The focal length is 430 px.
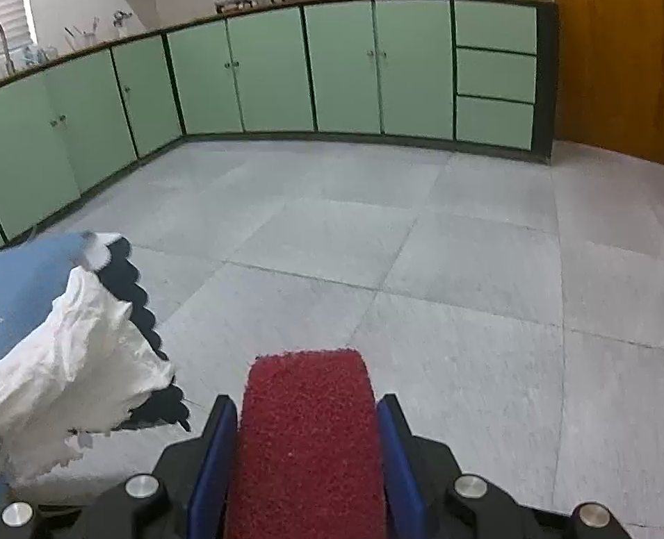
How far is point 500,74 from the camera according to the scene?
1.622m

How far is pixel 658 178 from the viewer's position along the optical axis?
65.55 inches

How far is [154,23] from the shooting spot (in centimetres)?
257.2

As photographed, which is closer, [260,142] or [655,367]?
[655,367]

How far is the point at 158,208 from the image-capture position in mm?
1701

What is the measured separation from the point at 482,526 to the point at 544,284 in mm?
1139

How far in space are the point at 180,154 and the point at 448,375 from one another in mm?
2046

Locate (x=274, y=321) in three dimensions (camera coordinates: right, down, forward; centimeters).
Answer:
(-14.0, 12.5, 102.6)

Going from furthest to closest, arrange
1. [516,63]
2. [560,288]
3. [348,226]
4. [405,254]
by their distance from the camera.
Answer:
1. [516,63]
2. [348,226]
3. [405,254]
4. [560,288]

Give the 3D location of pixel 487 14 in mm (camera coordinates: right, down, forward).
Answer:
(666, -1094, 1491)

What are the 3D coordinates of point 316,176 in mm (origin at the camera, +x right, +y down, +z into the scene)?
(-65, -396, 1775)

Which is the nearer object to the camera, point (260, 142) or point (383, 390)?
point (383, 390)

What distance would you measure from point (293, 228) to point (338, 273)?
0.324m

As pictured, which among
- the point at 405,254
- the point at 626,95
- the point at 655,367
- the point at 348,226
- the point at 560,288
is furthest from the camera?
the point at 626,95

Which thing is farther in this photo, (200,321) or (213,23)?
(213,23)

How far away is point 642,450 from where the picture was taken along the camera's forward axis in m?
0.605

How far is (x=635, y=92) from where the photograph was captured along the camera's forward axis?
5.736 feet

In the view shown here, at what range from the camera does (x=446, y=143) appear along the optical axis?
192.3 cm

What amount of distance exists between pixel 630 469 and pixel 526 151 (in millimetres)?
1531

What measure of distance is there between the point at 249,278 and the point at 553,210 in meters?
1.086

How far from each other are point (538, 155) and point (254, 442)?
199.4 centimetres

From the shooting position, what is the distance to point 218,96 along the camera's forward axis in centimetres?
225.6

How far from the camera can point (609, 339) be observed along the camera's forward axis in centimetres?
86.1
